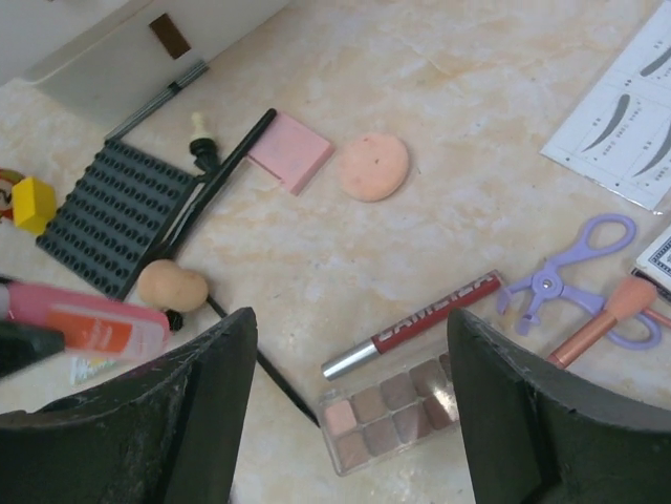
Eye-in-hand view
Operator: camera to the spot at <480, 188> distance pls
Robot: That's 31.9 cm.
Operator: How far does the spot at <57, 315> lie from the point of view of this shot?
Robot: Depth: 22.6 cm.
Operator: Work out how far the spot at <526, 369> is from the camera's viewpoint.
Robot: Close to 9.2 cm.
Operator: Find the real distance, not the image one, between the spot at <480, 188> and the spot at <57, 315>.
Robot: 26.7 cm or so.
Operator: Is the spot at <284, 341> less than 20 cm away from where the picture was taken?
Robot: No
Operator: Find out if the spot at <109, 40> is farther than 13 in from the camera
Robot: Yes
